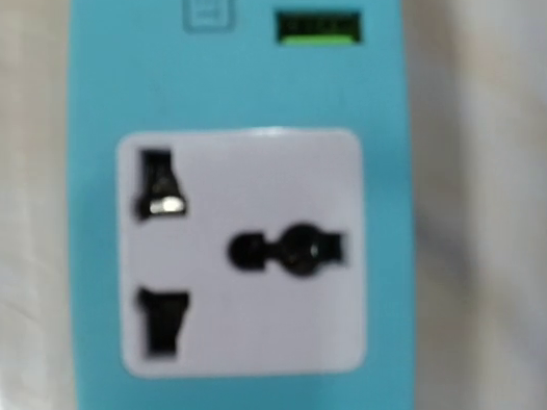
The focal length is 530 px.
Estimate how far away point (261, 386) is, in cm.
6.8
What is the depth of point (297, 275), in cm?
6.9
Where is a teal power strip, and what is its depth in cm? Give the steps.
Position in the image: (239, 106)
Endpoints: (69, 200), (411, 200)
Apparent span = 411 − 69 = 342 px
Physical span ≈ 4.6 cm
Depth = focal length × physical span ÷ apparent span = 530 × 4.6 ÷ 342 = 7.1 cm
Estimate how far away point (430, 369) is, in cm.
10.0
